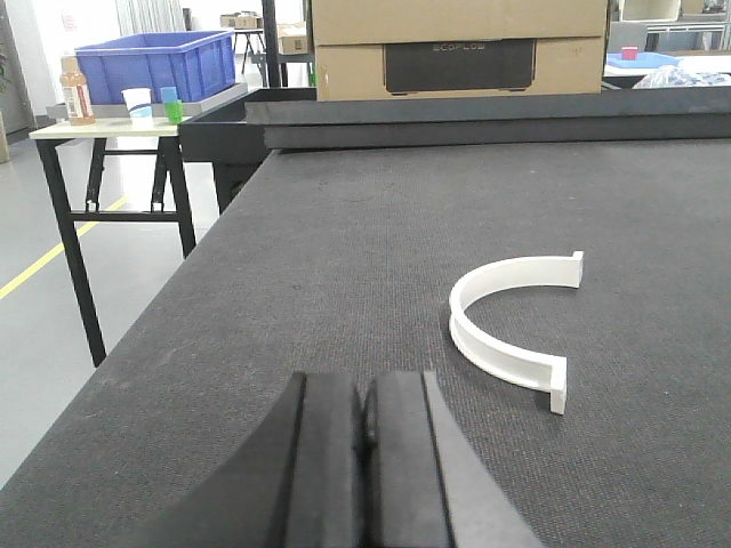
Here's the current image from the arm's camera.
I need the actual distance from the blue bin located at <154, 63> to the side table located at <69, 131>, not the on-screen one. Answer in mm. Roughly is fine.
309 millimeters

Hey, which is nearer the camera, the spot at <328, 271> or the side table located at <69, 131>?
The spot at <328, 271>

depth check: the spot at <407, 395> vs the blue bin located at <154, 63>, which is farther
The blue bin located at <154, 63>

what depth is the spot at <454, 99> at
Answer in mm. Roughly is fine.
945 millimeters

